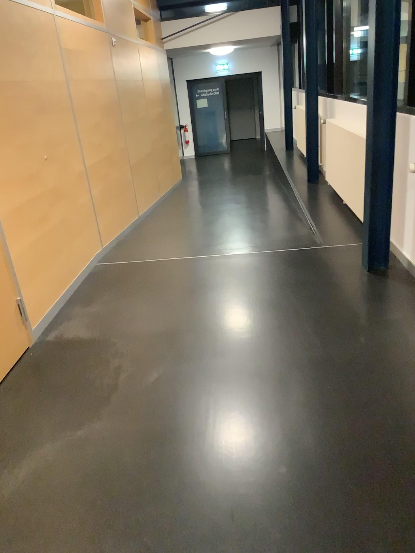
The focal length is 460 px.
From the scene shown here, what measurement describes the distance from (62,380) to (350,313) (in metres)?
1.73

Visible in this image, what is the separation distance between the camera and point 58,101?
360 cm

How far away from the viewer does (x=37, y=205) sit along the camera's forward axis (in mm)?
3084

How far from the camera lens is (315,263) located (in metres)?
3.65

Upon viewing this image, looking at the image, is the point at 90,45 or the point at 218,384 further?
the point at 90,45

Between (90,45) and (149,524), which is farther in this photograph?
(90,45)

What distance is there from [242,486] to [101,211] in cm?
327

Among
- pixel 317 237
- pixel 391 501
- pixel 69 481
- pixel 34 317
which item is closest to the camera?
pixel 391 501

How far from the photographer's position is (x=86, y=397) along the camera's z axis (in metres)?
2.33

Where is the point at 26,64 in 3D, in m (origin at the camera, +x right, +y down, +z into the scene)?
(-1.21, -1.38, 3.09)

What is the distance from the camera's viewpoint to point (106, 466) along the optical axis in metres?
1.88

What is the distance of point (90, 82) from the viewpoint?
4.47m

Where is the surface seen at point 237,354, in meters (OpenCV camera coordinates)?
(0.17, 0.47, 2.57)

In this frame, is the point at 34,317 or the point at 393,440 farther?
the point at 34,317

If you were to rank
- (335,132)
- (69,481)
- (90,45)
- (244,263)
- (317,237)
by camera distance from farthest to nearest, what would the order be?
1. (335,132)
2. (90,45)
3. (317,237)
4. (244,263)
5. (69,481)

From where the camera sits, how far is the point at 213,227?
4938 millimetres

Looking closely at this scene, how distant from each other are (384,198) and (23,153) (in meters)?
2.46

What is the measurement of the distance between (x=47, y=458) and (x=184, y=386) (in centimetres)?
71

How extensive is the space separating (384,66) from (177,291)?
204 centimetres

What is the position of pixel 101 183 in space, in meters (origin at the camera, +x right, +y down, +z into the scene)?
(-1.03, -0.86, 4.53)

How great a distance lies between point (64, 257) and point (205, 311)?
4.00ft

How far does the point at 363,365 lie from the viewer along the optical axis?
2.34m

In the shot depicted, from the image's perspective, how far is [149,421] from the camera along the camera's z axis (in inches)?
83.3
